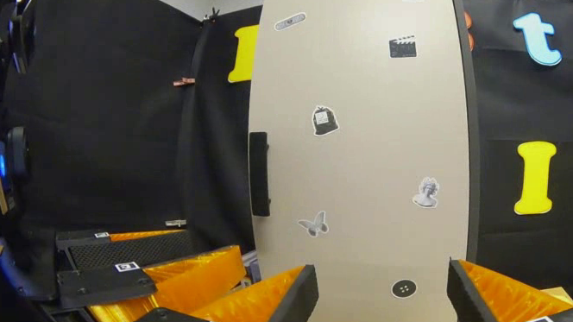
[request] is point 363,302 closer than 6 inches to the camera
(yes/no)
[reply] no
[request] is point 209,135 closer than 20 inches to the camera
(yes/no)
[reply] no
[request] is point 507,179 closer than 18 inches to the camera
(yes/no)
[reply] no
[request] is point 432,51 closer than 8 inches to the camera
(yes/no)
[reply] no
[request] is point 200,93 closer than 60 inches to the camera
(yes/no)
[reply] yes
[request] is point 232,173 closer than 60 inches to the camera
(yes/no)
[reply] yes
